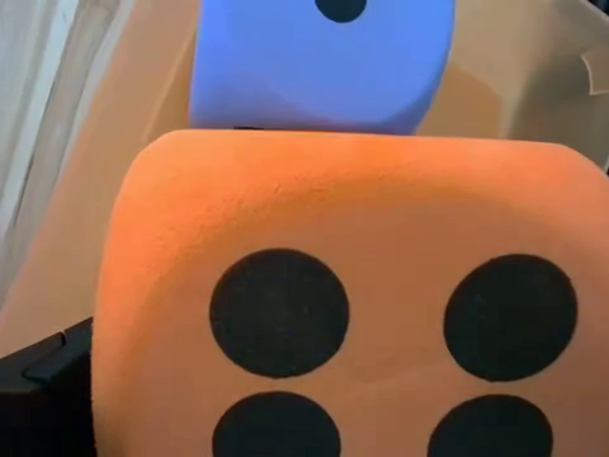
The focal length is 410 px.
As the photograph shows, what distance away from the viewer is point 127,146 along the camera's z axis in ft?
0.616

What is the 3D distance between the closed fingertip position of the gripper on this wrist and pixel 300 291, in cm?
5.7

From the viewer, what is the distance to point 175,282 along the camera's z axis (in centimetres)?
5.4

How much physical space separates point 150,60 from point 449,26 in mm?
130

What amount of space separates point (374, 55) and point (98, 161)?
0.427 ft

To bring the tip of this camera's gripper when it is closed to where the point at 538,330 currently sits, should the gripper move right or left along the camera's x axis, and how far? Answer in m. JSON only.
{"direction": "right", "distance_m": 0.024}

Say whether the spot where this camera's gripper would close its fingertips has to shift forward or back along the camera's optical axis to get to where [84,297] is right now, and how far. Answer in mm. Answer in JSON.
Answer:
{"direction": "forward", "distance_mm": 79}

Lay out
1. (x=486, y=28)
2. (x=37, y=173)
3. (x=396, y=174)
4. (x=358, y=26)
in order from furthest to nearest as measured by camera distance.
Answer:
1. (x=486, y=28)
2. (x=37, y=173)
3. (x=358, y=26)
4. (x=396, y=174)

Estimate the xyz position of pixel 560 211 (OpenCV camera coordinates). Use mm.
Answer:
(34, -2, 55)

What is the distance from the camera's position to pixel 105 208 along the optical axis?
0.188 metres

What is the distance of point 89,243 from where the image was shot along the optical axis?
187 millimetres

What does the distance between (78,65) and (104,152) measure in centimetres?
3.9

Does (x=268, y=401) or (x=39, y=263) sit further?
(x=39, y=263)

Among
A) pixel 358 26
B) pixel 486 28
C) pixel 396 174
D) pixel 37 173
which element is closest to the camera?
pixel 396 174

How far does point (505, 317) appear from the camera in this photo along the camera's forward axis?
2.22 inches

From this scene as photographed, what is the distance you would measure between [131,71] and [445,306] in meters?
0.182

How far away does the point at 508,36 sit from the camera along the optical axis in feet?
0.798

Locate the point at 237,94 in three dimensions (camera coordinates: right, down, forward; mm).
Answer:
(-21, -41, 126)

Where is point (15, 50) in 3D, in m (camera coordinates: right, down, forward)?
(-0.123, -0.076, 0.171)

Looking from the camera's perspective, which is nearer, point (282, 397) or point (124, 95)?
point (282, 397)

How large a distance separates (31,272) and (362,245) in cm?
18.2

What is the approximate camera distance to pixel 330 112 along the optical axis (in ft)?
0.423

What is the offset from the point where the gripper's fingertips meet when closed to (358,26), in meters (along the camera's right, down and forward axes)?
(0.009, -0.084, 0.021)

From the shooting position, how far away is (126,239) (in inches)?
2.18

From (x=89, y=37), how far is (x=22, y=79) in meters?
0.034

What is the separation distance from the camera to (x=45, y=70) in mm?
175

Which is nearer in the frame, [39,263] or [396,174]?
[396,174]
